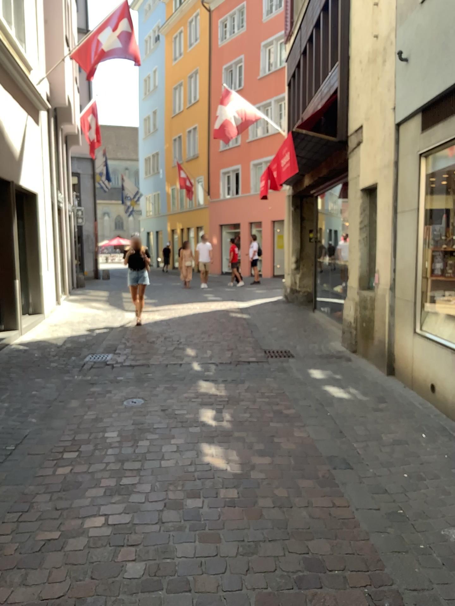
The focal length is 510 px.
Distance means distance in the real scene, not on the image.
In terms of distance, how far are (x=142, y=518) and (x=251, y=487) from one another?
2.17 ft

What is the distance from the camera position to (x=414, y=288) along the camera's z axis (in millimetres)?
4758

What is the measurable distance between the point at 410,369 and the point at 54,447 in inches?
127

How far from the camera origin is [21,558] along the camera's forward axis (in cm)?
230

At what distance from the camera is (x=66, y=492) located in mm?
2906

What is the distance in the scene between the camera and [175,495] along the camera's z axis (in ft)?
9.32

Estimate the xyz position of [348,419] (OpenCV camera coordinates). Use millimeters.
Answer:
(970, 954, 4137)

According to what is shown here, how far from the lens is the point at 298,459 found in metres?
3.35

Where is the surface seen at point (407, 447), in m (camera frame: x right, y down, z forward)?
(1.23, 1.01, 3.52)

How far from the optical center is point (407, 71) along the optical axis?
462 cm

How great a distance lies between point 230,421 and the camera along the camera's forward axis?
4.06m

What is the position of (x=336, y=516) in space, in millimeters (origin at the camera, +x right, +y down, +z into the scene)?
(558, 1111, 2641)

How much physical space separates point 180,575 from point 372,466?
5.21 ft

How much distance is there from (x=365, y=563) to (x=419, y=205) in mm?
3295

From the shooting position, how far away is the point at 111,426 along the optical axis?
3.96 meters

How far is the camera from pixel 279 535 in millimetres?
2455

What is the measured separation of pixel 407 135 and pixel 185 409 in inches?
127
